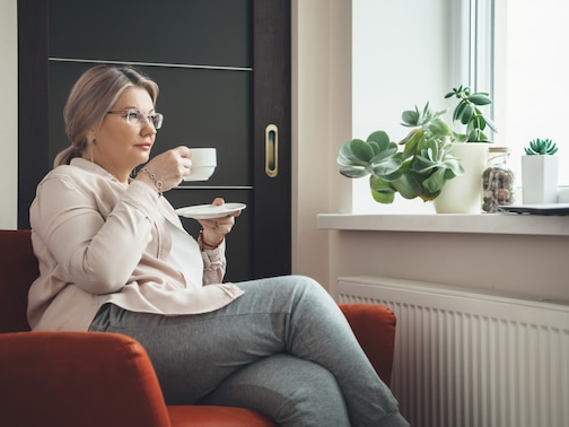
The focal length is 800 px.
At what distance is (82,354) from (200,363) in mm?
301

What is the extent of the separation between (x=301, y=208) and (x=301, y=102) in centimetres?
38

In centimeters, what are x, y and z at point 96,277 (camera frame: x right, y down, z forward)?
(-38, 13, 159)

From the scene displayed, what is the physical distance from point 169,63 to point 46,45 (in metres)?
0.41

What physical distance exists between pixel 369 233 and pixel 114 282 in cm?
120

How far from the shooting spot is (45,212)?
168 cm

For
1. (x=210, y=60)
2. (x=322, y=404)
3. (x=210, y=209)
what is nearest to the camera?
(x=322, y=404)

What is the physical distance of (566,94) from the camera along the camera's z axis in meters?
2.31

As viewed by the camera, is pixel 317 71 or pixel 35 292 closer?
pixel 35 292

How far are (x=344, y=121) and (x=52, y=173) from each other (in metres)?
1.26

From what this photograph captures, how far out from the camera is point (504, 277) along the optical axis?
211 centimetres

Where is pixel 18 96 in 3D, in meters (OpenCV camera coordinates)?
(-0.84, -0.37, 2.51)

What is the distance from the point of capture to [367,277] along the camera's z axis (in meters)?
2.56

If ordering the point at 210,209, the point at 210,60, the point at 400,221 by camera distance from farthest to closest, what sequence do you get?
1. the point at 210,60
2. the point at 400,221
3. the point at 210,209

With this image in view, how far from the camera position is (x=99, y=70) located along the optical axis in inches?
73.9

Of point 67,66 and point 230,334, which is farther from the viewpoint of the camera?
point 67,66

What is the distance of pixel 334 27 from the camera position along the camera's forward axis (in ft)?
9.35

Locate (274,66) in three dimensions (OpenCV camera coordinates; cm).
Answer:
(-3, -53, 287)

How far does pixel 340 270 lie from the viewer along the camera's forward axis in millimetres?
2793

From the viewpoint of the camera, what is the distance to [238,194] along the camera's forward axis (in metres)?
2.83

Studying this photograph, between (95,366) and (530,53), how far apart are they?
5.62 ft

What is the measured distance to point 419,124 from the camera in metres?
2.38

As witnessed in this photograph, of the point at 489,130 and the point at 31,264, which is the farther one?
the point at 489,130
